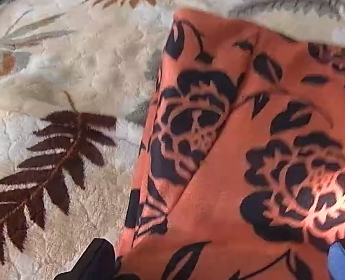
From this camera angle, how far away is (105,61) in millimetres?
261

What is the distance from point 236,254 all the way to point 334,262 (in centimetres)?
4.0

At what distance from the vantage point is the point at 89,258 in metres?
0.095

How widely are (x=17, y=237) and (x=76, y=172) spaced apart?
0.058 m

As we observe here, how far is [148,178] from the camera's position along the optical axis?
5.45 inches

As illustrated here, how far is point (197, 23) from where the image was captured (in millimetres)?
175

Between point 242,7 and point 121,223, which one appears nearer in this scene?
point 121,223

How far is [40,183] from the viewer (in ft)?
0.619

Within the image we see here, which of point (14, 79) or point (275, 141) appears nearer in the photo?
point (275, 141)

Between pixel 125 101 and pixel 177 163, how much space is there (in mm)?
110

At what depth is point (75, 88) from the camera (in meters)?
0.242

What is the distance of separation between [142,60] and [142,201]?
15.9cm

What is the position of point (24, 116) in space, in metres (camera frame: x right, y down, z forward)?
(-0.117, -0.020, 0.218)

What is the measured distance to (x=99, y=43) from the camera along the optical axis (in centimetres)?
27.8

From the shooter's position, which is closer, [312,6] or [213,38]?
[213,38]

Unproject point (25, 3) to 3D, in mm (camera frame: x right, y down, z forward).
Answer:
(-212, -191, 357)

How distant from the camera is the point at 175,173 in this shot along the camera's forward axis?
0.135 meters
